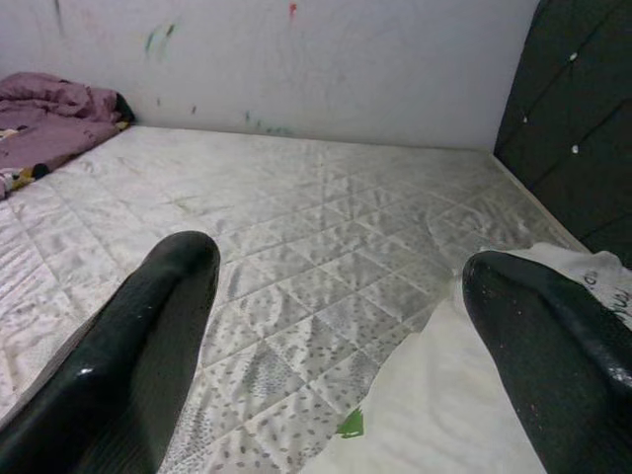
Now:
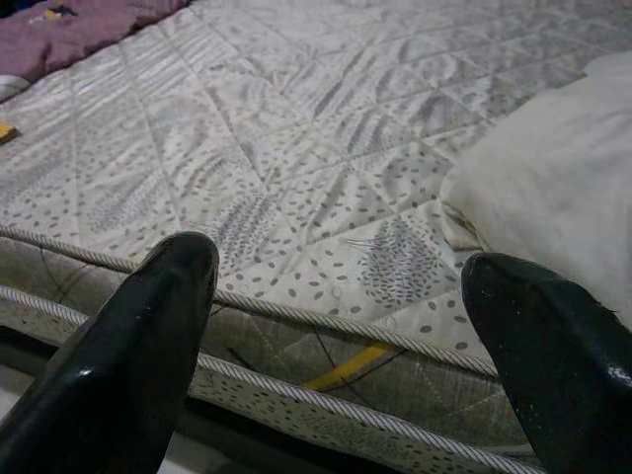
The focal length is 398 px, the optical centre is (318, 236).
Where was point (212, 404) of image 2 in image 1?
out of view
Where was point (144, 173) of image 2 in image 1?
out of view
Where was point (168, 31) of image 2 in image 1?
out of view
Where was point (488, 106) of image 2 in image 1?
[308, 363]
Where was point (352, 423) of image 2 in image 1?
out of view
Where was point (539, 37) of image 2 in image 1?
[353, 258]
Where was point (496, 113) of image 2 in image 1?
[315, 373]
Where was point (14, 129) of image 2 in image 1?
out of view
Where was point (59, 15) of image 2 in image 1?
out of view
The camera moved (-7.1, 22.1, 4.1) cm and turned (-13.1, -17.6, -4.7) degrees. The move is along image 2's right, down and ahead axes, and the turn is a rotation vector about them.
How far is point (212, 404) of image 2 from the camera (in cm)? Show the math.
Match in image 1: out of view, so can't triangulate
Depth ~ 45.4 cm
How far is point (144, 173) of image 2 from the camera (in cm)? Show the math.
Match in image 1: out of view, so can't triangulate
Depth ~ 46.4 cm
